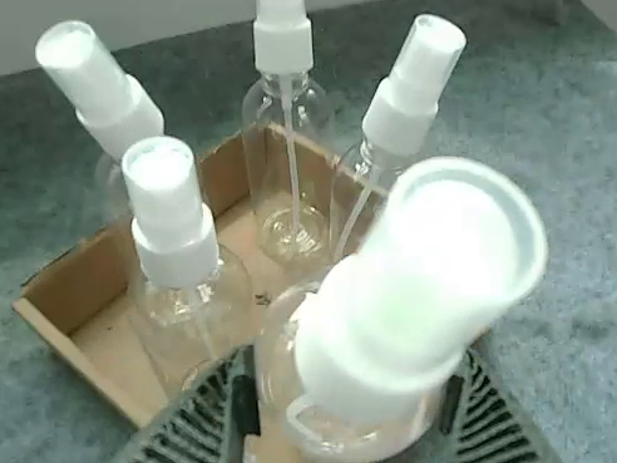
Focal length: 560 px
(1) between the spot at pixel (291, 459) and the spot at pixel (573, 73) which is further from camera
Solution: spot at pixel (573, 73)
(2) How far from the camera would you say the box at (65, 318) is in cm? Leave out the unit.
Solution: 26.8
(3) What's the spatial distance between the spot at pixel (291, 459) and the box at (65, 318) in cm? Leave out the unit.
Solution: 12.2
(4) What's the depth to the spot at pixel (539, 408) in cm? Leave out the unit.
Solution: 25.0
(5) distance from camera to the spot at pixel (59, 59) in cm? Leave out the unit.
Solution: 16.9
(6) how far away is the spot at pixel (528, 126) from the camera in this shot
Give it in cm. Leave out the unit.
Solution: 37.2
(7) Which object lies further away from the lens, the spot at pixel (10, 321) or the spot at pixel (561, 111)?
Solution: spot at pixel (561, 111)
